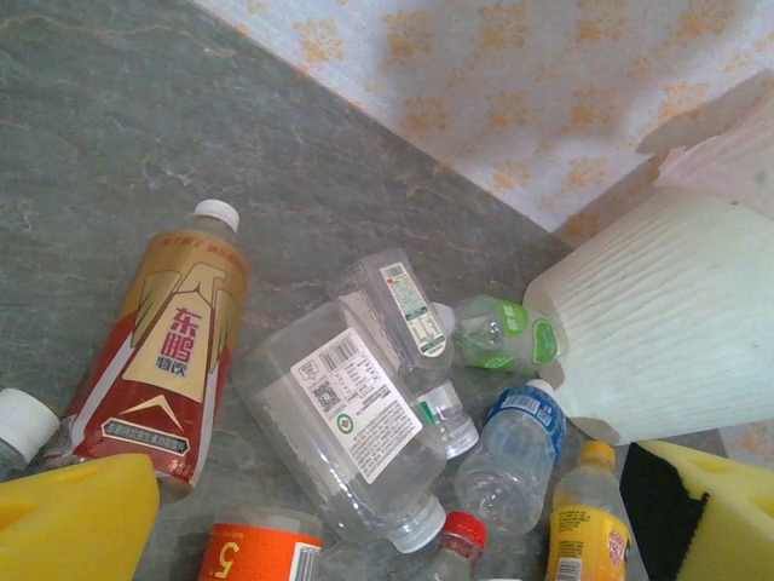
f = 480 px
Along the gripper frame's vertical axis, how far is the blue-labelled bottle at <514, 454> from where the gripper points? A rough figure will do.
0.19 m down

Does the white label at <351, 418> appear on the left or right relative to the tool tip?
left

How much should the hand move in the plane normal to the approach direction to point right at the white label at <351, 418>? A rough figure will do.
0.02 m to the left, then 0.13 m down

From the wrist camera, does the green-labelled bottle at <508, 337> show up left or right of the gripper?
right

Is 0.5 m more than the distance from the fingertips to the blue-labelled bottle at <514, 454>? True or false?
true

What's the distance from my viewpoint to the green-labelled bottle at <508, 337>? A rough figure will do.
0.42 m

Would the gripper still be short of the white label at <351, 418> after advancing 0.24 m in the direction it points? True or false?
false

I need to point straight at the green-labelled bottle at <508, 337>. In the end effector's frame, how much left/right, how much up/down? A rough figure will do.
0.11 m to the right, then 0.15 m down

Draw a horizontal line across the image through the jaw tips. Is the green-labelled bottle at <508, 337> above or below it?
above

